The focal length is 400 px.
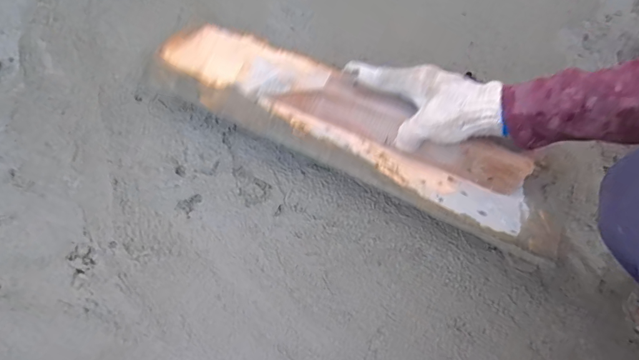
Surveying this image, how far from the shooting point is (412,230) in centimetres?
53.4

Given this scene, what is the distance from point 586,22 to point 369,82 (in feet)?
1.30

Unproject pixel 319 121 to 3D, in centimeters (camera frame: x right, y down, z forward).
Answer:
(0.0, -7.4, 50.9)

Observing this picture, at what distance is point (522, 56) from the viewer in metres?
0.58

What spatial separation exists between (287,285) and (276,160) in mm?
171

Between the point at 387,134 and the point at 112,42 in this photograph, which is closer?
the point at 387,134

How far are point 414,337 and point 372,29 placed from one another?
17.12 inches

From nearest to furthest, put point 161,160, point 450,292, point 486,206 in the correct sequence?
1. point 486,206
2. point 450,292
3. point 161,160

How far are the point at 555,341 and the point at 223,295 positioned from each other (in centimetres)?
42.1

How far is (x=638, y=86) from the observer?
1.124 feet

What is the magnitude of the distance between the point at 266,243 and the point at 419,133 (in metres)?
0.25

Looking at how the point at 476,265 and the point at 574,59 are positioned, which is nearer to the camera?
the point at 476,265

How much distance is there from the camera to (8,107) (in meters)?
0.60

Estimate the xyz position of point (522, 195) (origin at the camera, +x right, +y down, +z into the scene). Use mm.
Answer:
(242, 19, 477)

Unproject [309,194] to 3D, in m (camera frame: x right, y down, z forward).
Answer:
(-0.013, 0.019, 0.553)

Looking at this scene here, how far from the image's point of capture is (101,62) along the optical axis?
620 mm

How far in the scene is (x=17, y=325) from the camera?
0.53m

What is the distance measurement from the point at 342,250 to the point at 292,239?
0.07 m

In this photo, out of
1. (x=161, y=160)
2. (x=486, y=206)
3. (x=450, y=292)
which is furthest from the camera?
(x=161, y=160)

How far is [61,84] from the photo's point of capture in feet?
2.00

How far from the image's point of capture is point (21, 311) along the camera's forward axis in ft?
1.74

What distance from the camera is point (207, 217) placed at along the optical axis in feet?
1.81

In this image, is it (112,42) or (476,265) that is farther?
(112,42)
